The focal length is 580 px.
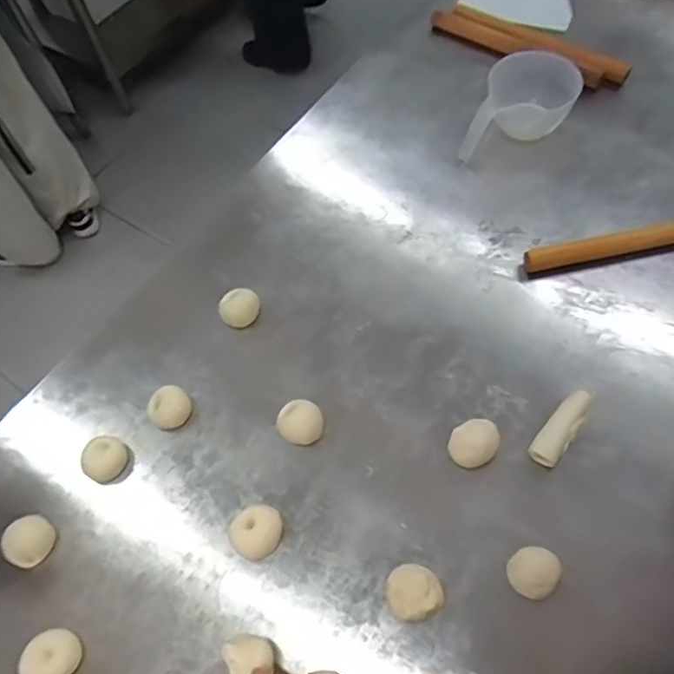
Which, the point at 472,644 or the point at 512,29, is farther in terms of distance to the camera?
the point at 512,29

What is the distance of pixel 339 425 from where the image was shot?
63.9 cm

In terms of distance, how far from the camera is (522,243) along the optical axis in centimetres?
75.3

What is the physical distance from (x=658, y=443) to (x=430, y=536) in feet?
0.903

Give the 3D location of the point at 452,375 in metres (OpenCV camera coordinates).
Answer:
(0.131, 0.044, 0.655)

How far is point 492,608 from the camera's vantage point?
0.545 meters

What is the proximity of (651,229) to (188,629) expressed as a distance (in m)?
0.676

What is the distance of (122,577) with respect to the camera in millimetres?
589

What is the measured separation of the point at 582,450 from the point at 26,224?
1609 millimetres

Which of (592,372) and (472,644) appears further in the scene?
(592,372)

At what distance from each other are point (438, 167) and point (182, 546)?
0.592 metres

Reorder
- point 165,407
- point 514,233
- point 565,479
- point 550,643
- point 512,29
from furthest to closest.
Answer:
point 512,29, point 514,233, point 165,407, point 565,479, point 550,643

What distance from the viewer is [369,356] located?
0.686 meters

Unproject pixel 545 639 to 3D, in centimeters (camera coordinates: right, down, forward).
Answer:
(19.6, 28.4, 53.1)

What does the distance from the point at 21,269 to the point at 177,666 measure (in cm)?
156.9

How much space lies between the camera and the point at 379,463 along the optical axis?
61.4cm

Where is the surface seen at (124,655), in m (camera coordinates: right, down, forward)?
(-0.204, 0.307, 0.556)

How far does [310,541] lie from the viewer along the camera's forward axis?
1.942 ft

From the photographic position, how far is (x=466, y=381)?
0.650 m

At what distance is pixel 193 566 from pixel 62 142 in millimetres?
1426

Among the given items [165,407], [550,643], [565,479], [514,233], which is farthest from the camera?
[514,233]

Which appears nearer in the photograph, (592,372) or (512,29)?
(592,372)

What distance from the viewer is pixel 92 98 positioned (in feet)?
6.710
